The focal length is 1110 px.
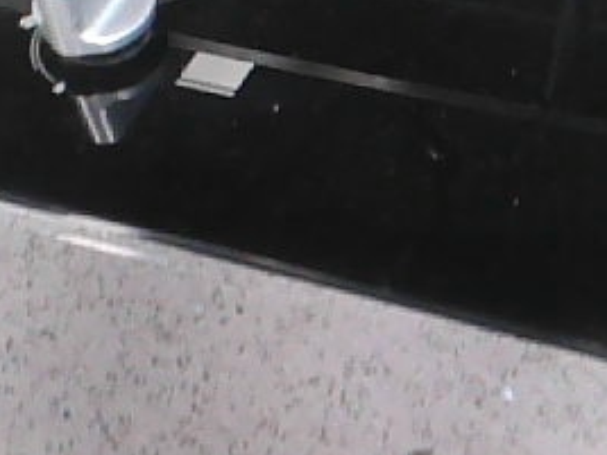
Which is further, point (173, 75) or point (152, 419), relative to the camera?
point (173, 75)

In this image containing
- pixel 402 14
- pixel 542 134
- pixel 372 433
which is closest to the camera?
pixel 372 433

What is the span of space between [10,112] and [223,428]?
138 mm

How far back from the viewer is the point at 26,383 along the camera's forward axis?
1.031 feet

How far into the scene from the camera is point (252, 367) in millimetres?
312

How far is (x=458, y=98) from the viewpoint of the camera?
1.172ft

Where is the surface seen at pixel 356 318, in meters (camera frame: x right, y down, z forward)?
(0.015, 0.026, 0.319)

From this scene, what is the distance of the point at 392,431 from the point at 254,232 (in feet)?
0.247

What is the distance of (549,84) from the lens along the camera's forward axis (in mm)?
357

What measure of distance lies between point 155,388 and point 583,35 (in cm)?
17.9

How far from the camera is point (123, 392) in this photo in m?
0.310

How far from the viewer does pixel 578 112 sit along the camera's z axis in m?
0.350

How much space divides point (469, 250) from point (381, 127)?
5.3cm

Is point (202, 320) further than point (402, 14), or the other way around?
point (402, 14)

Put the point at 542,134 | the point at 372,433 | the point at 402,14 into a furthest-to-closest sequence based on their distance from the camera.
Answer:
the point at 402,14 → the point at 542,134 → the point at 372,433

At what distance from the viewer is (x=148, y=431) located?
0.303 meters

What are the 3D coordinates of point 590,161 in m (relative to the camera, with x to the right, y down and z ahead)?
(0.085, -0.019, 0.338)

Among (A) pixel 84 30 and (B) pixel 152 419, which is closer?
(B) pixel 152 419

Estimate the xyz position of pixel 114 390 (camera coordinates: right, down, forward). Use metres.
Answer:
(-0.053, 0.046, 0.311)

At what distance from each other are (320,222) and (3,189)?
103mm

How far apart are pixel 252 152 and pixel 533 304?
0.327 feet

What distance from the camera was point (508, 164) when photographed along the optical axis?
0.340 meters

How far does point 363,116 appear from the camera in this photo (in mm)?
356
